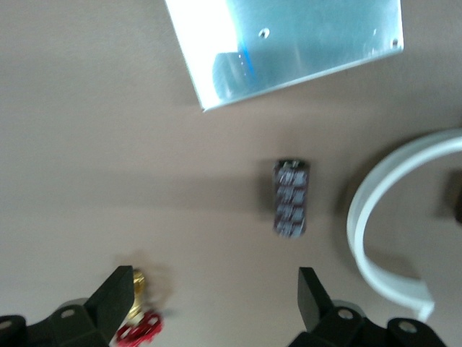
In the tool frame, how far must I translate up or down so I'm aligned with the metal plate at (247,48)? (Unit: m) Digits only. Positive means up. 0.140
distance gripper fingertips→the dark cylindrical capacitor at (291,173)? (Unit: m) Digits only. 0.099
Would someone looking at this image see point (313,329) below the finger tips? yes
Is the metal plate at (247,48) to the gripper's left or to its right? right
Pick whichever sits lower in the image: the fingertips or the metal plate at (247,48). the fingertips
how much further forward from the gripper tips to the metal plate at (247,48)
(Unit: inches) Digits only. 0.9
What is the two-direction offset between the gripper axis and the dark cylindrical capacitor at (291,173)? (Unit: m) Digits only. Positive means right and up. (0.055, 0.060)
